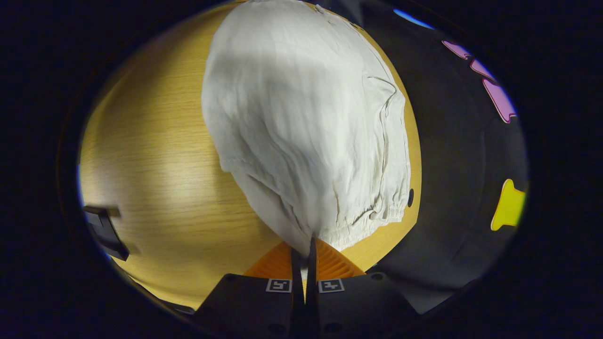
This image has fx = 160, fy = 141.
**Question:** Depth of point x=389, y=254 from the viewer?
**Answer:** approx. 0.409 m

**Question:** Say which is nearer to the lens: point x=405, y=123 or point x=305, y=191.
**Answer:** point x=305, y=191

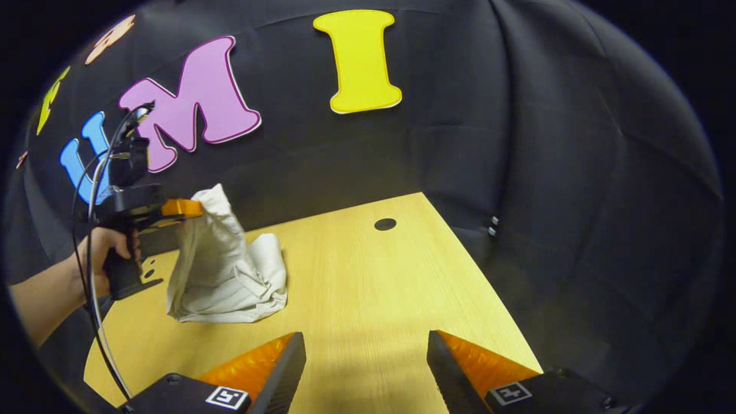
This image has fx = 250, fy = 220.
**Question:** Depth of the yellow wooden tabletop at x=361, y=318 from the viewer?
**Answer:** approx. 0.352 m

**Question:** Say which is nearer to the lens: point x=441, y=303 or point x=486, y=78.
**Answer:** point x=441, y=303

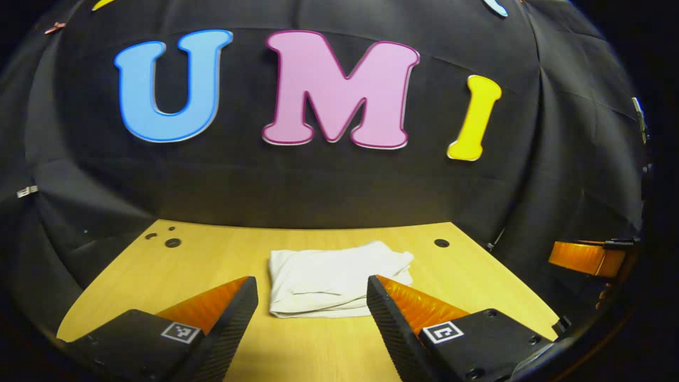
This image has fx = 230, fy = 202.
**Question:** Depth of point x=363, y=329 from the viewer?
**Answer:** approx. 0.368 m

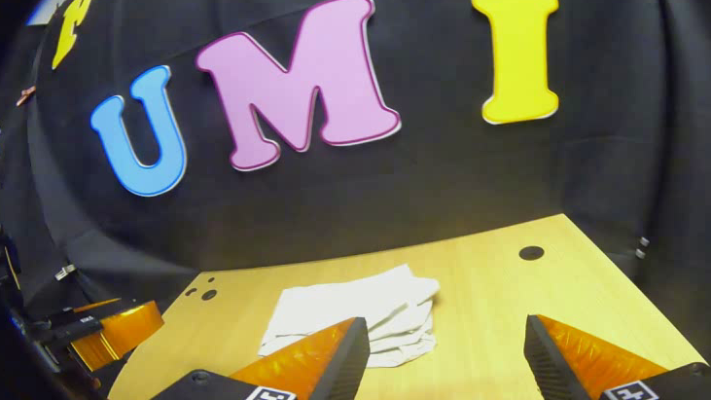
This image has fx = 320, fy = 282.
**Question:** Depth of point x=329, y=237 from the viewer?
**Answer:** approx. 0.729 m

